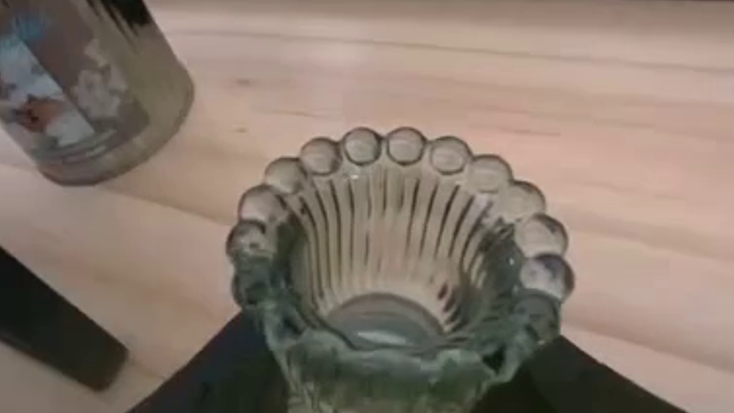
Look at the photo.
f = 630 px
Comparing the spot at pixel (135, 145) and the spot at pixel (516, 345), the smaller distance from the camera belongs to the spot at pixel (516, 345).
The scene depth at the spot at pixel (45, 152) is 23.1 cm.
The photo places the spot at pixel (88, 299) at a depth of 21.0 cm.
